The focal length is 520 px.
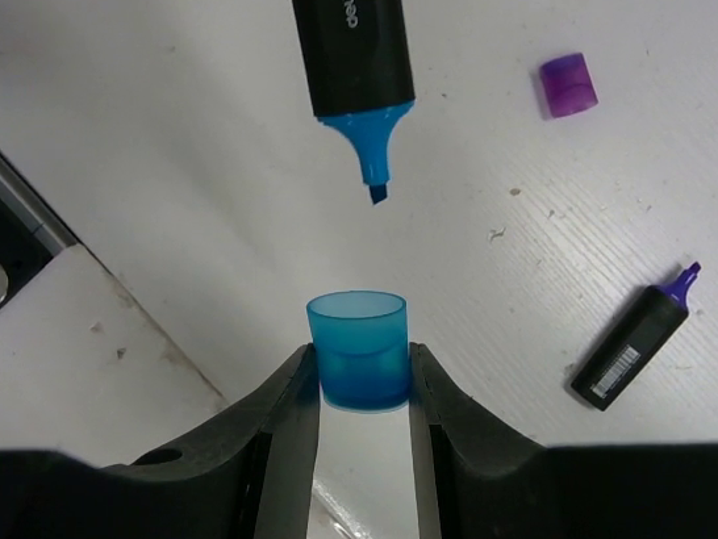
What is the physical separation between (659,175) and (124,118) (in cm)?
31.7

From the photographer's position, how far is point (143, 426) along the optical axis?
30.2 centimetres

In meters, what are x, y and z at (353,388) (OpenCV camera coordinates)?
(-0.001, 0.031, 0.136)

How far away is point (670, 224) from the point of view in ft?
0.970

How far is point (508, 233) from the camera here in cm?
30.0

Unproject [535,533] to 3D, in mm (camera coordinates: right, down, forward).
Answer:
(12, 17, 33)

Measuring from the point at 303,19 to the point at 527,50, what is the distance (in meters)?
0.223

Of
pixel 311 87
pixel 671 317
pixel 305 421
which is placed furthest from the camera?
pixel 671 317

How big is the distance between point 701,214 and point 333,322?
26.8cm

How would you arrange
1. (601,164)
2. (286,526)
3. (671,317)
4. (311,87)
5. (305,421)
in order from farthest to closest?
(601,164)
(671,317)
(311,87)
(305,421)
(286,526)

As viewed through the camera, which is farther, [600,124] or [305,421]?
[600,124]

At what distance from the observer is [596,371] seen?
0.926 ft

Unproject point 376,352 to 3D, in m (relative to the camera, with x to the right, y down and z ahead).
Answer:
(0.005, 0.022, 0.134)

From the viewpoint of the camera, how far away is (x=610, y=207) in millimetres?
298

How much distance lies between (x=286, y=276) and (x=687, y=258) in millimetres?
235

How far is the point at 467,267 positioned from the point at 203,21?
213 mm

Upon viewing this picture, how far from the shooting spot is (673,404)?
0.951ft

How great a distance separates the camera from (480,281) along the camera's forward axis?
299 millimetres

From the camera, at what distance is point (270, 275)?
30.6 centimetres

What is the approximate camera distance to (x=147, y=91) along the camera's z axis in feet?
1.034

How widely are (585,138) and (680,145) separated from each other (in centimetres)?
5.6

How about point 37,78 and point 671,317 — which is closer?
point 671,317

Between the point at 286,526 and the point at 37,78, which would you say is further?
the point at 37,78
